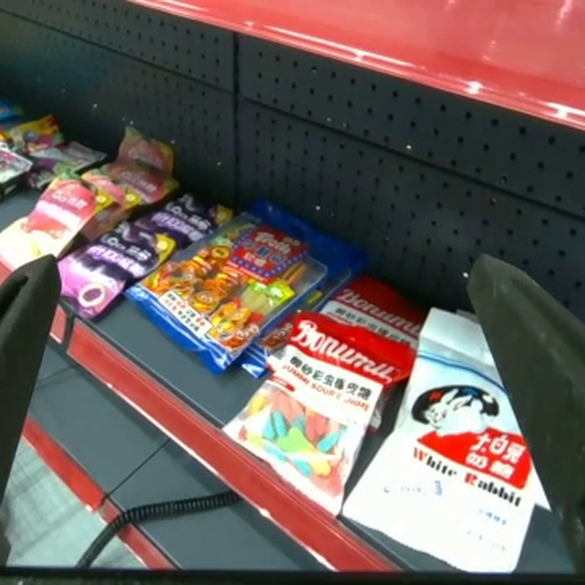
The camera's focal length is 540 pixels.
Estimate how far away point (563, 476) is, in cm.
9.2
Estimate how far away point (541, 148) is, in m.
0.457
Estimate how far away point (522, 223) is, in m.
0.504
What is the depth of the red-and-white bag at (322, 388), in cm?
52.4
